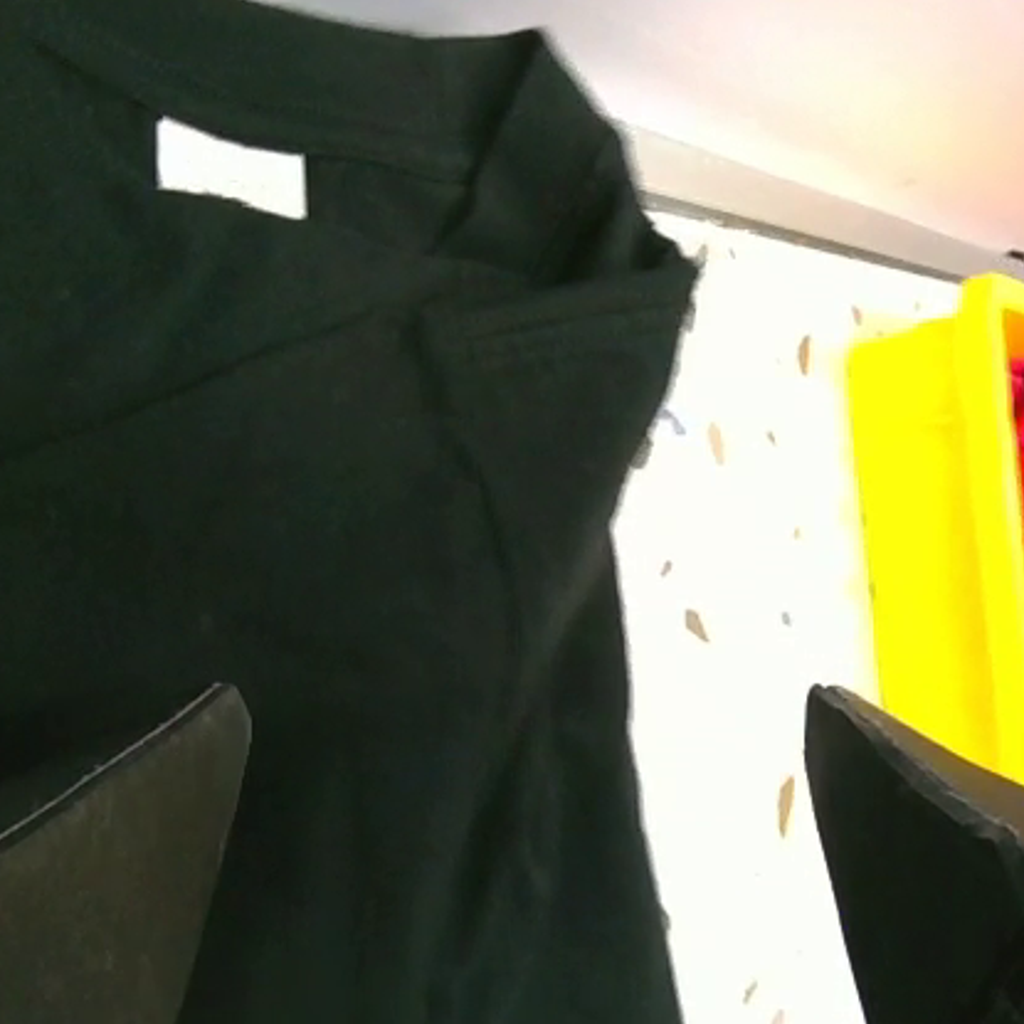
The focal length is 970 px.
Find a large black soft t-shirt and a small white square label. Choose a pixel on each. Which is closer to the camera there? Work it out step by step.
Large black soft t-shirt: at (122, 442), depth: about 16.2 cm
Small white square label: at (198, 164), depth: about 18.3 cm
Depths: 16.2 < 18.3
Closer: large black soft t-shirt
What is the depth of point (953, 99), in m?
0.324
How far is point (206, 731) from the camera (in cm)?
13.1
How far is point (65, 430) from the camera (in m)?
0.156
